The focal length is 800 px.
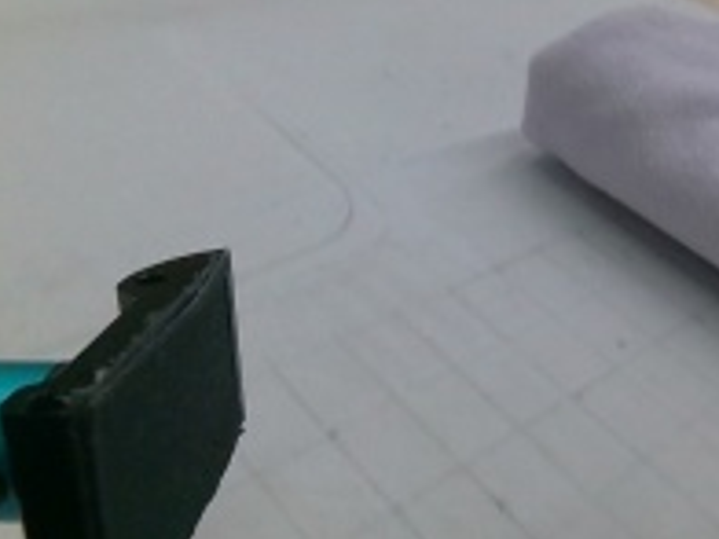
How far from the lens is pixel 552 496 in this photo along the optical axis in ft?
0.583

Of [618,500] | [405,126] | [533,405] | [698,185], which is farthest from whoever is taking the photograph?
[405,126]

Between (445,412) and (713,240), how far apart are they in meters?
0.103

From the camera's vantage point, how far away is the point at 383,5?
391 millimetres

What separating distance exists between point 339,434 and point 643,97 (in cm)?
14.6

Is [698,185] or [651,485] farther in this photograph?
[698,185]

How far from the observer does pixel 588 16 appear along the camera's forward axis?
425mm

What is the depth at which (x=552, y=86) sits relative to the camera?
0.264 m

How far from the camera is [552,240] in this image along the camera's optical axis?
256 millimetres

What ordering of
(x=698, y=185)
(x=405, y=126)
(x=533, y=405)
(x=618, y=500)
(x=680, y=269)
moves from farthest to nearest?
(x=405, y=126)
(x=680, y=269)
(x=698, y=185)
(x=533, y=405)
(x=618, y=500)

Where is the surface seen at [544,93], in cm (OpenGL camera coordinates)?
(6.4, 6.0, -26.6)

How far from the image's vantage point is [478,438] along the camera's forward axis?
18.9cm

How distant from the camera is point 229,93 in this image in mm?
301

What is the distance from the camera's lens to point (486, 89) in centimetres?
33.6

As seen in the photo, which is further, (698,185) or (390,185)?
(390,185)

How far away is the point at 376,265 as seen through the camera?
23.4 cm

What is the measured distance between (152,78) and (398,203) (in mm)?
109

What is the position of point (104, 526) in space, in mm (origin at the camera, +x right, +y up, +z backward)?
(-20, -21, -67)

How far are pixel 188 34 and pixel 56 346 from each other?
18.1cm

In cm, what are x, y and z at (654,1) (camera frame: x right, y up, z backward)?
(18.0, 16.3, -46.3)

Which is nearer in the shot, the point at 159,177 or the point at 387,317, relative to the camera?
the point at 387,317

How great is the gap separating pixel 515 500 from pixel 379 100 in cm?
18.4
